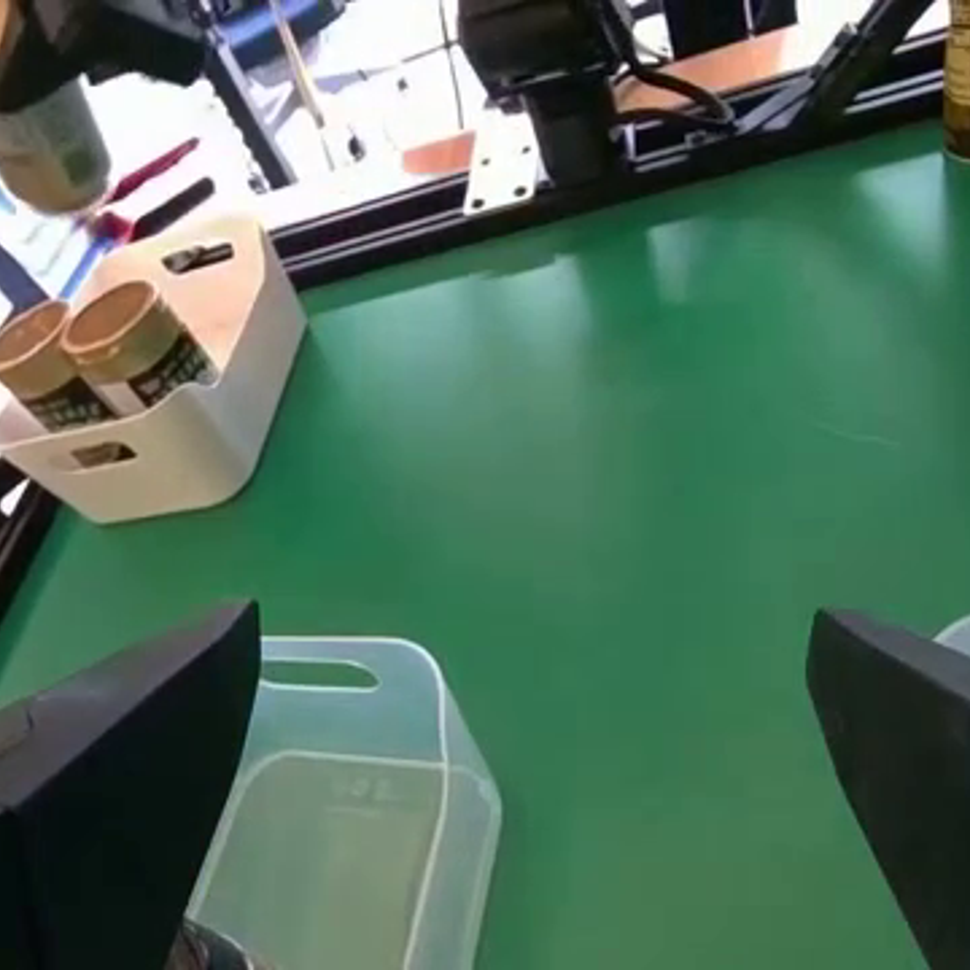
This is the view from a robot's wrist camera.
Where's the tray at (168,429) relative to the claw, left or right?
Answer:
Left.
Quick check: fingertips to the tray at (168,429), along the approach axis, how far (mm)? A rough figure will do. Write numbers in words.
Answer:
Three hundred fifty-one millimetres.
